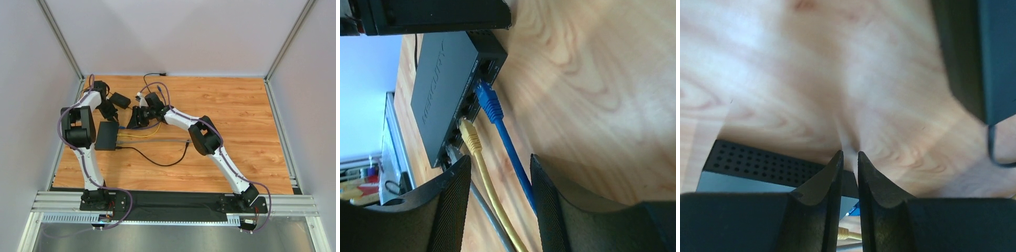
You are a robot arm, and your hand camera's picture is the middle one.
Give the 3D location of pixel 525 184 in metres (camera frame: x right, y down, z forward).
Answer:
(0.011, 0.036, 0.138)

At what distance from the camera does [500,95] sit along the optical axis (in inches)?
6.84

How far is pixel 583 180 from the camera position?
0.401ft

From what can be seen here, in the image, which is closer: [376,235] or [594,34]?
[376,235]

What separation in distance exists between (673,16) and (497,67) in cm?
10.8

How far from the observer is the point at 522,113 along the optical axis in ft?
0.511

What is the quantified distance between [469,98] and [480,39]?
46 mm

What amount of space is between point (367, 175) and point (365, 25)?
944 mm

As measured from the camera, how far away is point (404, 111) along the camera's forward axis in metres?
0.428

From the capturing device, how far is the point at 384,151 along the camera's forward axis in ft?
2.131

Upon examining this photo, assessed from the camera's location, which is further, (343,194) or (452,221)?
(343,194)

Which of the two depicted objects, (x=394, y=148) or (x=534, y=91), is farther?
(x=394, y=148)

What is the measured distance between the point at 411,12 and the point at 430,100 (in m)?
0.119

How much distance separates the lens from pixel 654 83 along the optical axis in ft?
0.296

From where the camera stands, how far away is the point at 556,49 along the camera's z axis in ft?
0.417

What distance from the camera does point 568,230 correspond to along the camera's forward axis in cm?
6.4

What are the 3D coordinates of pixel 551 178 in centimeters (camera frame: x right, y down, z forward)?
(1.9, 2.3, 9.8)

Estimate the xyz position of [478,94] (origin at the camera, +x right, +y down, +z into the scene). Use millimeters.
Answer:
(-22, -23, 167)

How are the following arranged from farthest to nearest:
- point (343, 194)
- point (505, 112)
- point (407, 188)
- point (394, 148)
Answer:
point (343, 194)
point (394, 148)
point (407, 188)
point (505, 112)

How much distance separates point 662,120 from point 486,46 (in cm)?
11.6

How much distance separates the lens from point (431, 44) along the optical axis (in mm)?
208

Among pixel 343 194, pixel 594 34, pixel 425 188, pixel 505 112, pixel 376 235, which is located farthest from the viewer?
pixel 343 194

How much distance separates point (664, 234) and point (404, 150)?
499 millimetres
